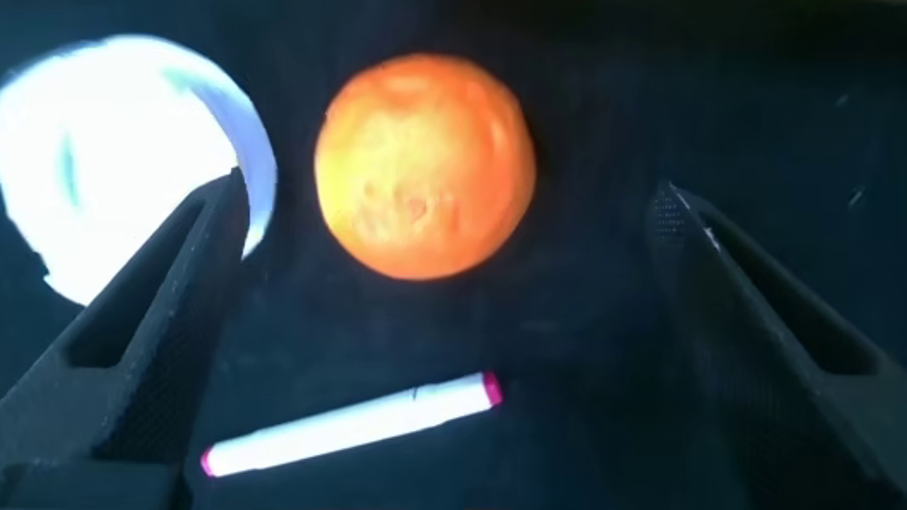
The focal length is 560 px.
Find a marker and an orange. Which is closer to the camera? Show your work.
Marker: at (418, 408), depth ~ 24.9 cm
Orange: at (426, 151), depth ~ 15.2 cm
Compare the depths: 15.2 < 24.9
Closer: orange
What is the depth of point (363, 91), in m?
0.161
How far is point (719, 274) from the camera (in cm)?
9.7
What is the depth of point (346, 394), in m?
0.263
